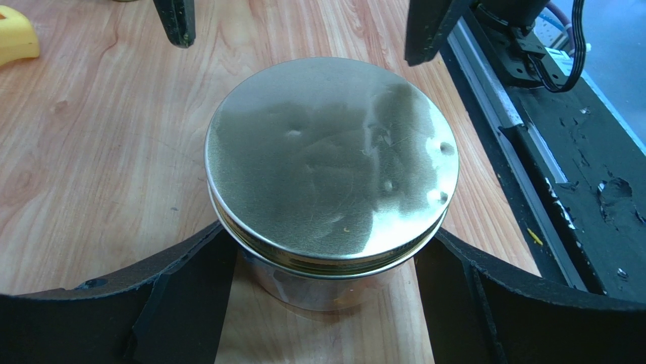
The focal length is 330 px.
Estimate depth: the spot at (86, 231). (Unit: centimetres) ~14.0 centimetres
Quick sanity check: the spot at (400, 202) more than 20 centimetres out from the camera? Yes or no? no
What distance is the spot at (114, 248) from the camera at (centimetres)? ~13.9 centimetres
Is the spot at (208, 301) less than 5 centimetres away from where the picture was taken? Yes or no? no
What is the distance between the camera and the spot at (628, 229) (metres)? ~0.220 metres
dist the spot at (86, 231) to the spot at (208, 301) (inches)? ~2.9 inches
